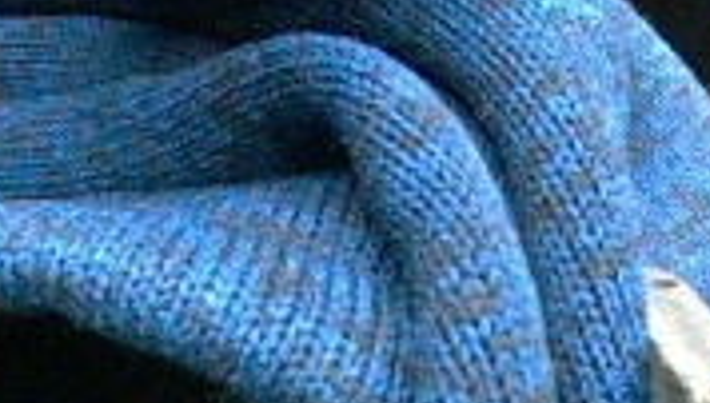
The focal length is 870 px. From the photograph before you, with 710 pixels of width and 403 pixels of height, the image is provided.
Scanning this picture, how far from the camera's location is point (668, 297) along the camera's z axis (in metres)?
0.09

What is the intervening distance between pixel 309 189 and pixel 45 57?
36 millimetres

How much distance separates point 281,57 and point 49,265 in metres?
0.03

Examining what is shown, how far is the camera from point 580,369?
0.265ft

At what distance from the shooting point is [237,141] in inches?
3.48

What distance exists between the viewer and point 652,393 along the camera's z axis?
0.08 meters

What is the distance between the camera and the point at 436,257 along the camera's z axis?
0.08 meters

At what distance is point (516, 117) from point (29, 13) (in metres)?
0.06

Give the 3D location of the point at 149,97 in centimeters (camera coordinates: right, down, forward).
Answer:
(-2.1, -1.0, 9.1)

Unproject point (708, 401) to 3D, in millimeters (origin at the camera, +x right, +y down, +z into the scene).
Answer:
(30, 17, 72)

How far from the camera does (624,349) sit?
3.18 inches

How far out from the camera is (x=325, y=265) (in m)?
0.08

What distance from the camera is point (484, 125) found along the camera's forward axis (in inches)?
3.47

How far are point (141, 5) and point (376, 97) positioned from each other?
0.04m

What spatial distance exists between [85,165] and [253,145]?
0.02 meters

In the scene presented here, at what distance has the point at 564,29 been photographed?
0.09 m

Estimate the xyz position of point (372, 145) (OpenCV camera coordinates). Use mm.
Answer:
(2, -5, 81)
